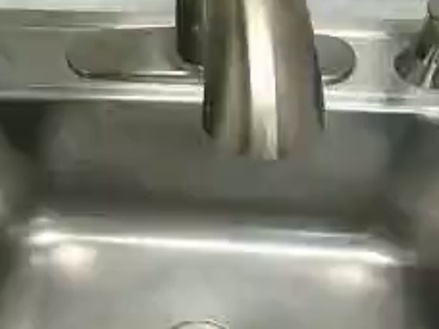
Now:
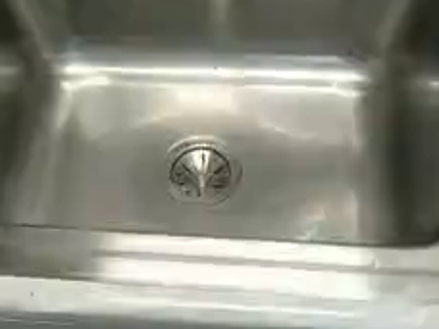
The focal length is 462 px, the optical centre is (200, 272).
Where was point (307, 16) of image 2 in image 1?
[325, 196]
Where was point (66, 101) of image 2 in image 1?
[38, 274]
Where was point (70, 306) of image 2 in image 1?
out of view
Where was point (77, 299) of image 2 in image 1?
out of view
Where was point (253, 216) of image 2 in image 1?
out of view
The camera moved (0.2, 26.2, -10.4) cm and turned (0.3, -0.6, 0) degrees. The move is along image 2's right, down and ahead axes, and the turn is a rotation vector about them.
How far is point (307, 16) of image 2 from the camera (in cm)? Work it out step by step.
In image 1: (325, 196)
Lens distortion: small
Corrected for the turn = (325, 196) rotated by (-0.3, 0.6, 0) degrees = (330, 198)
Shift in y = 198 − 16 = 182 px
Pixels from centre = 198 − 272 = -74 px
Depth = (focal length × move down − pixels from centre × move ahead) ÷ shift = (462 × 26.2 − (-74) × (-10.4)) ÷ 182 = (12104.4 − 769.6) ÷ 182 = 11334.8 ÷ 182 = 62.3 cm
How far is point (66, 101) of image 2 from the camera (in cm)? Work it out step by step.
In image 1: (38, 274)
Lens distortion: small
Corrected for the turn = (38, 274) rotated by (-0.3, 0.6, 0) degrees = (43, 276)
Shift in y = 276 − 101 = 175 px
Pixels from centre = 276 − 272 = 4 px
Depth = (focal length × move down − pixels from centre × move ahead) ÷ shift = (462 × 26.2 − 4 × (-10.4)) ÷ 175 = (12104.4 − (-41.6)) ÷ 175 = 12146 ÷ 175 = 69.4 cm
